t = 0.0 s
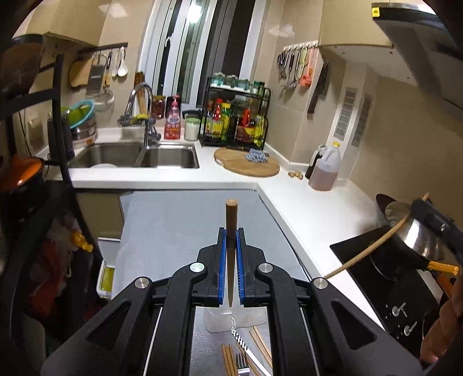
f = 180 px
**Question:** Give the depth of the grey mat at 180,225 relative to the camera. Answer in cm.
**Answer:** Close to 52.5 cm.

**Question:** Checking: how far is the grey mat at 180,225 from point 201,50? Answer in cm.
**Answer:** That's roughly 112.7 cm.

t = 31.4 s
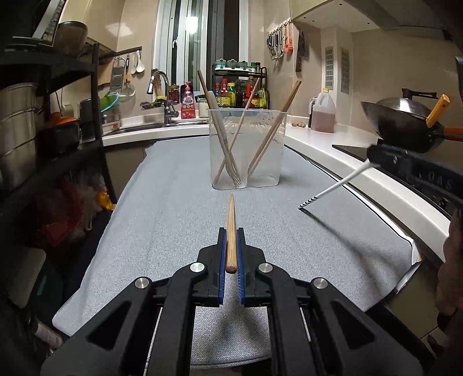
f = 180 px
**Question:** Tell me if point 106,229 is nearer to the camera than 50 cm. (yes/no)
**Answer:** yes

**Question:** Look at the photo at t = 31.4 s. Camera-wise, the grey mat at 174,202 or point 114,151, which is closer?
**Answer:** Looks like the grey mat at 174,202.

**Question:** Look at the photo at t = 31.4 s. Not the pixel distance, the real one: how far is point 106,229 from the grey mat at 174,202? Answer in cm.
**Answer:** Looks like 13.2 cm.

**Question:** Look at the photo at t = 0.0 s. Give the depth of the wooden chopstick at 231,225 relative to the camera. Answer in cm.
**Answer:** Its depth is about 10.9 cm.

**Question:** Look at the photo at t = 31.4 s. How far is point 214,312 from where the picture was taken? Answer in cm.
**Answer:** Roughly 13.5 cm from the viewpoint.

